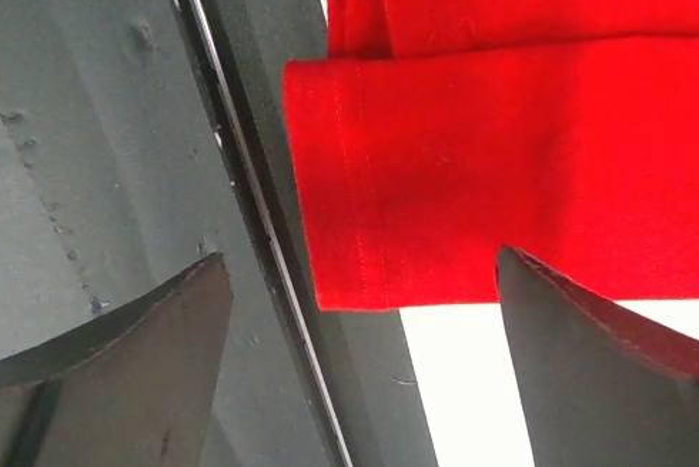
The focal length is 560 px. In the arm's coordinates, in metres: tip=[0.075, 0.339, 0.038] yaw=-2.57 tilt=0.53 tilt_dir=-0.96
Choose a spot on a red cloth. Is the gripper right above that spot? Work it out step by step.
Red cloth: pixel (571, 74)
Where the gripper would land: (365, 239)
Gap right in the picture ≈ 0.056 m
Gap up in the picture ≈ 0.047 m
Picture right, in the arm's axes = (cos(yaw), sin(yaw)) = (cos(-2.57), sin(-2.57)) = (-0.841, -0.541)
Picture up, in the arm's axes = (-sin(yaw), cos(yaw)) = (0.541, -0.841)
Move = gap right · picture right + gap up · picture up = 0.056 · (-0.841, -0.541) + 0.047 · (0.541, -0.841) = (-0.022, -0.070) m
New position = tip + move = (0.075, 0.339) + (-0.022, -0.070) = (0.053, 0.269) m
Length of the move = √((-0.022)² + (-0.070)²) = 0.073 m
Lined up (within 0.02 m)? 0.073 ≥ 0.02, so no
